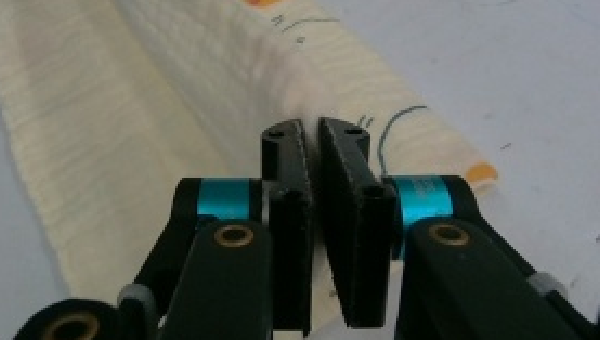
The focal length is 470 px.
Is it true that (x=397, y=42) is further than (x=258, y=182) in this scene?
Yes

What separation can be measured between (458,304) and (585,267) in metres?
0.12

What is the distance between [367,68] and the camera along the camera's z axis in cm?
20.6

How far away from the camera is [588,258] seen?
160mm

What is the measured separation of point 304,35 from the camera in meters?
0.22

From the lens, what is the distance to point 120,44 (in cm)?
22.4

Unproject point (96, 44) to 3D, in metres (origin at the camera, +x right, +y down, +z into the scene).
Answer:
(-0.102, -0.063, 0.226)

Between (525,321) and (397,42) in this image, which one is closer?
(525,321)

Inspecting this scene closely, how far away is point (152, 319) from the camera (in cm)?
6.6

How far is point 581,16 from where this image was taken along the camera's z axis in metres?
0.21

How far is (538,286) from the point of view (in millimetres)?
66

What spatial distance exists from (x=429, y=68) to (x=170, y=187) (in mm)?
120

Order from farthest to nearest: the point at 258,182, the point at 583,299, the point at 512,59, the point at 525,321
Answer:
the point at 512,59 → the point at 583,299 → the point at 258,182 → the point at 525,321

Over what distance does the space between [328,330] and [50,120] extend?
15.0cm

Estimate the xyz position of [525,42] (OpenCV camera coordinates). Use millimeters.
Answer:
(97, -56, 209)

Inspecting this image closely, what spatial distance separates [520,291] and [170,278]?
4.8cm

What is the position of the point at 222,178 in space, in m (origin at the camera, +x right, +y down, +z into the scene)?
(-0.015, 0.002, 0.087)

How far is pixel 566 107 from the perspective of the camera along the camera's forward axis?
7.49 inches

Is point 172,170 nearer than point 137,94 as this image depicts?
Yes

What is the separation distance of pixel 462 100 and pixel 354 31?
0.06 m

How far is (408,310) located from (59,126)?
18.1 centimetres

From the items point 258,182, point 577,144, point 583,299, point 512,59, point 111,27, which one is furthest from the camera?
point 111,27

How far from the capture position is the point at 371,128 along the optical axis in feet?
0.62
